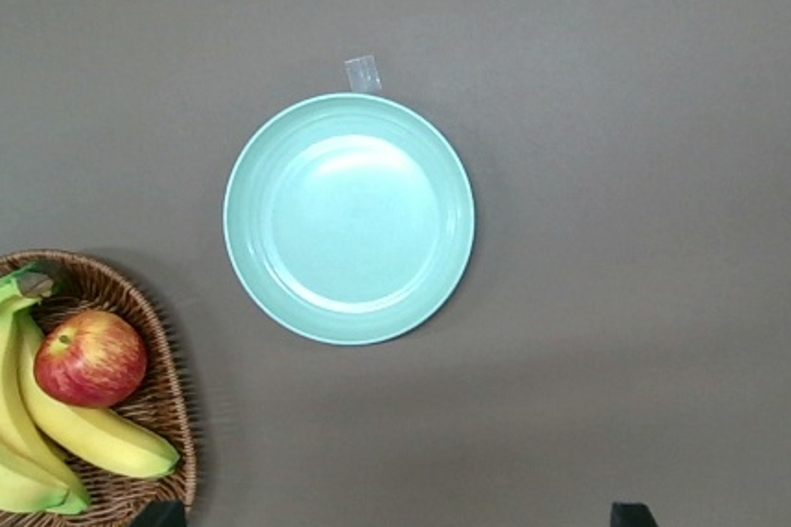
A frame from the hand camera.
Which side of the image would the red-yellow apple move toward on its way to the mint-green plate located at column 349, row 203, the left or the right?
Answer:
Right
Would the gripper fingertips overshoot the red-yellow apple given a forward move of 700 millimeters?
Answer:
Yes
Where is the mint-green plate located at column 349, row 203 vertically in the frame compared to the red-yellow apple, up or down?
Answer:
Up
